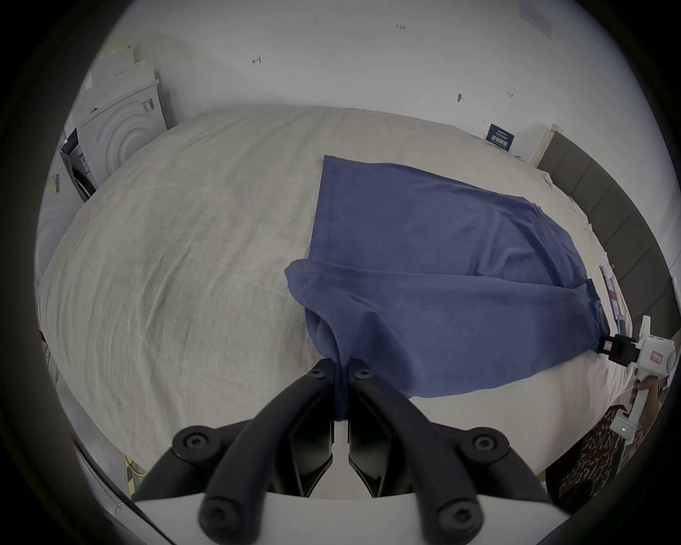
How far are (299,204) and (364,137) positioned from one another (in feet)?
1.015

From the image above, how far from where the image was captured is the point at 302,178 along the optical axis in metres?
0.284

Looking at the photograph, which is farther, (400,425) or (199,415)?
(199,415)

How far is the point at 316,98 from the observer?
28.13 inches

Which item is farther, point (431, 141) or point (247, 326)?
point (431, 141)

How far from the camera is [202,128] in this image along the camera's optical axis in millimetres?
500

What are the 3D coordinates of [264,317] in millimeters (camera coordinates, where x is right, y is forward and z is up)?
(-68, 169, -39)

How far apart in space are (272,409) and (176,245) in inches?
9.90

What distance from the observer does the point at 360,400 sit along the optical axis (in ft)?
0.238

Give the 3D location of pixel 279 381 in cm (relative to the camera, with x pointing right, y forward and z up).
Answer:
(-4.9, 14.1, -8.6)

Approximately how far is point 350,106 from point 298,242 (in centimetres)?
92.4

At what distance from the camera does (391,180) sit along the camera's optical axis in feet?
0.948

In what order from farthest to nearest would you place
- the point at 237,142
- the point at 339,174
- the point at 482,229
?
the point at 237,142 > the point at 339,174 > the point at 482,229

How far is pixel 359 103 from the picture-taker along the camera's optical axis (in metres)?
0.725

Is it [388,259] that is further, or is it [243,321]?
[388,259]

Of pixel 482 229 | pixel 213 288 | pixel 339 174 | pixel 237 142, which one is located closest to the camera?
pixel 213 288

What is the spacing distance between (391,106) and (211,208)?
3.095 ft

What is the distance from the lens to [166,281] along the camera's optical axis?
17.5cm

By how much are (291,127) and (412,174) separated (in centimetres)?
36.7

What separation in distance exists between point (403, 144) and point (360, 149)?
0.450ft

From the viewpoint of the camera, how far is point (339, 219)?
0.768 feet

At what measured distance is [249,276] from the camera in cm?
18.9

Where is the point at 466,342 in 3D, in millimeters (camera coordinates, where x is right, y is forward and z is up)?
(122, 164, -67)
